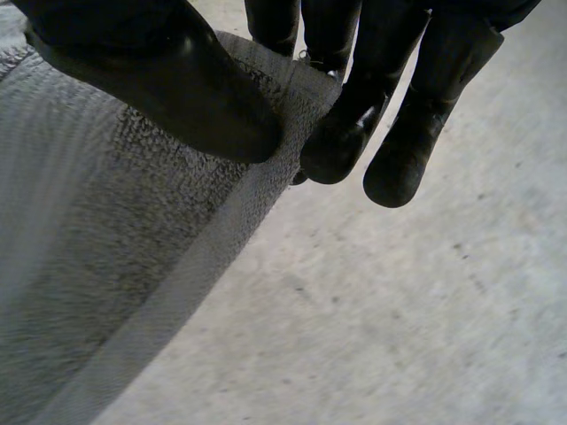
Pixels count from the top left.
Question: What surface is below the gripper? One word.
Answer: Floor

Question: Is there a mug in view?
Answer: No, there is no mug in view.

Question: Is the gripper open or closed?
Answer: Closed on the cloth's corner

Question: Find the depth of pixel (423,202). I need it in m.
Answer: 0.678

